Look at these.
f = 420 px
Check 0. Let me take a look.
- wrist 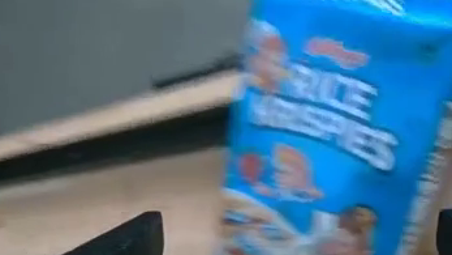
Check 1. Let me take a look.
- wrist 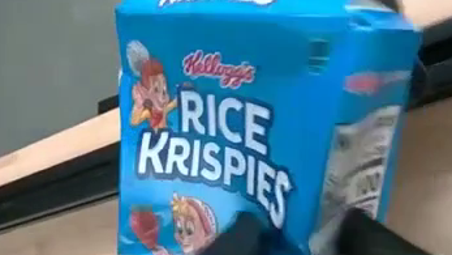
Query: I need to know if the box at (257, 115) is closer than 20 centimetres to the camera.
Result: yep
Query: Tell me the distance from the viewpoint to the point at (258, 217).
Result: 10.1 centimetres.
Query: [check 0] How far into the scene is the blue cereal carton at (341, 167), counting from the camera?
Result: I'd estimate 14.4 centimetres.
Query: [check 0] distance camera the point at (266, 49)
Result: I'd say 16.1 centimetres.
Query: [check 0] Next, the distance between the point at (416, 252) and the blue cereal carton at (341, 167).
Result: About 7.1 centimetres apart.
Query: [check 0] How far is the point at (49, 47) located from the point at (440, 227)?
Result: Somewhere around 216.3 centimetres.
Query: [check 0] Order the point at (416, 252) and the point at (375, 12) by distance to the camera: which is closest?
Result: The closer one is the point at (375, 12).
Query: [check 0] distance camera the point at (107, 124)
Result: The camera is 29.4 centimetres from the point at (107, 124).
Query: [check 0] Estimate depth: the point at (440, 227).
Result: 9.9 centimetres, roughly.
